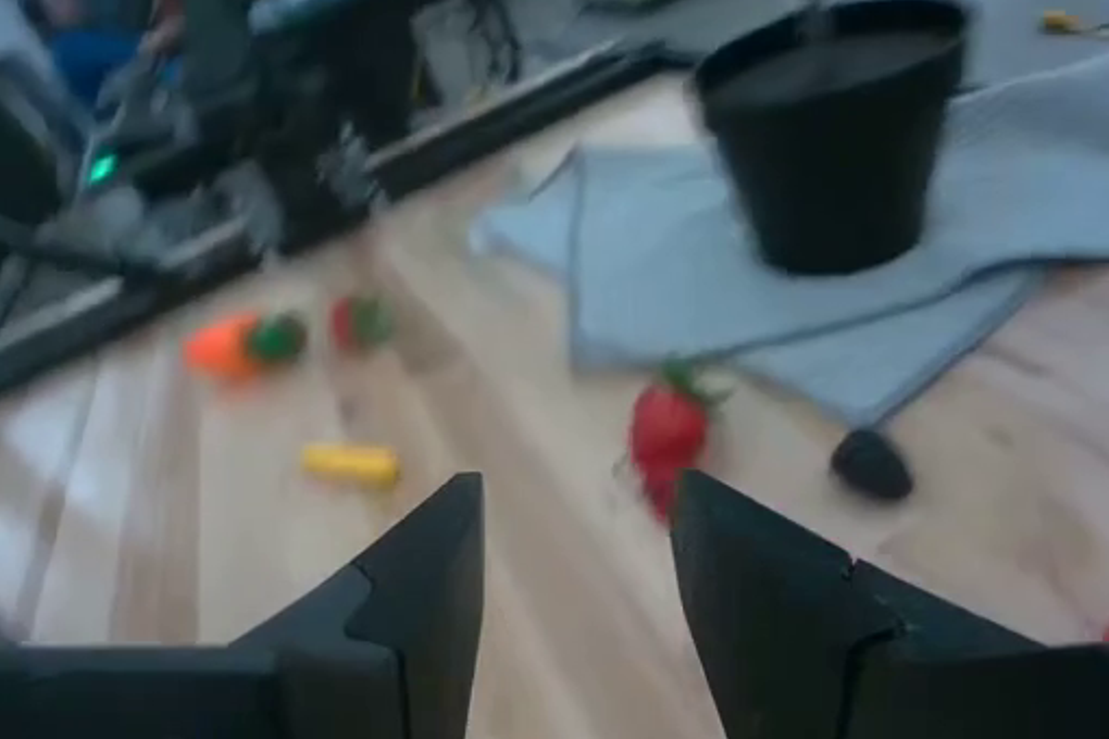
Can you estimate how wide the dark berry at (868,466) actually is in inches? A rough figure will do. 1
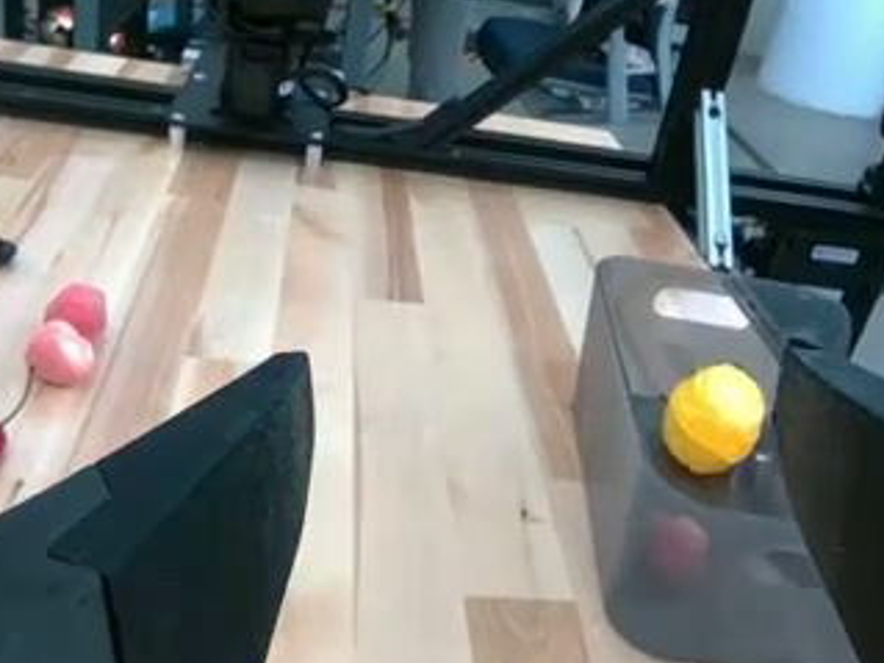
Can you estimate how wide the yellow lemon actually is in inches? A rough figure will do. 2
